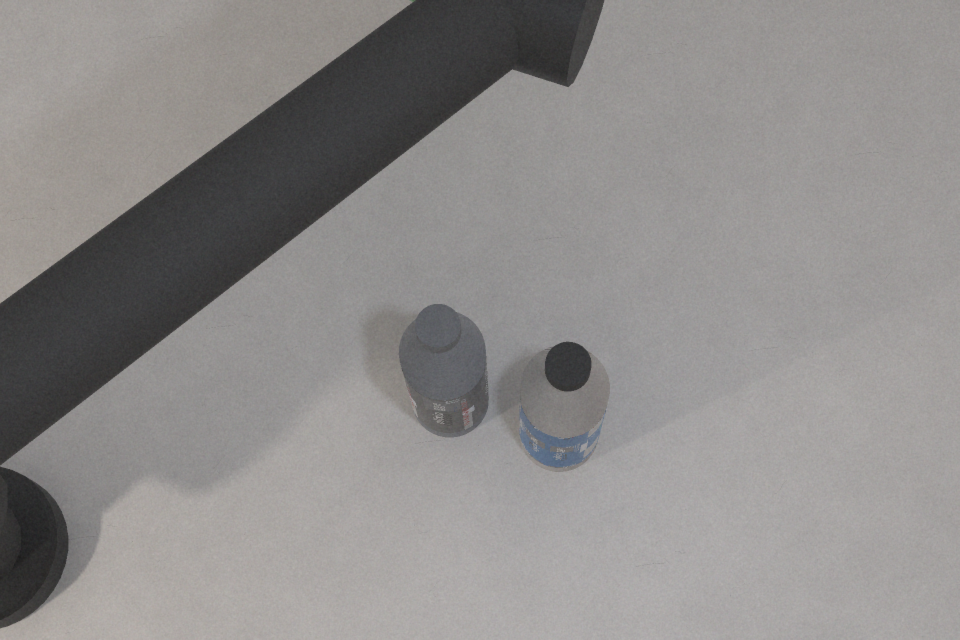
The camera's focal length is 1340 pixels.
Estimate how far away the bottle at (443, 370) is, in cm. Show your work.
True size ≈ 5.7 cm
Endpoints: (403, 373), (486, 368)
Apparent size = √((486 − 403)² + (373 − 368)²) = 83 px
Depth = focal length × true size ÷ apparent size = 1340 × 5.7 ÷ 83 = 92.0 cm
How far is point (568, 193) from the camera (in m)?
1.111
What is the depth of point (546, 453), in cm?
98.6
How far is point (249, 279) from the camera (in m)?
1.094
